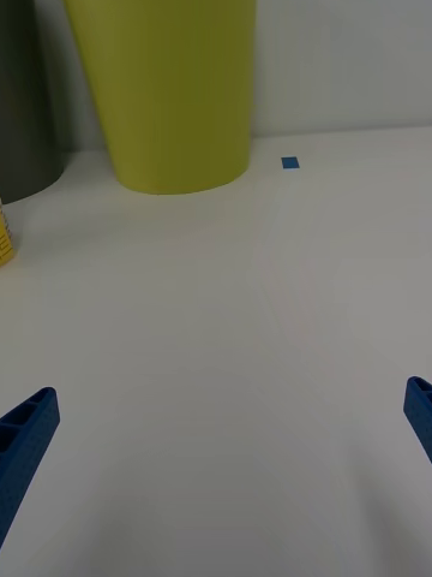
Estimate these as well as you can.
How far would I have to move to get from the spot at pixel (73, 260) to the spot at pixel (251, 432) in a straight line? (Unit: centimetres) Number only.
23.1

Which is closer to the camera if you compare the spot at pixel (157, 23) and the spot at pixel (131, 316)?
spot at pixel (131, 316)

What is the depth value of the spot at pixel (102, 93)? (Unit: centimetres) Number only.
45.7

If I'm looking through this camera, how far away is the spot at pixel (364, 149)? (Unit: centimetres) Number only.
57.3

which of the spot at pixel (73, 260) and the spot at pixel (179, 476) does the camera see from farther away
spot at pixel (73, 260)

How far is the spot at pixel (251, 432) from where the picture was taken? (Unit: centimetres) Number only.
24.6

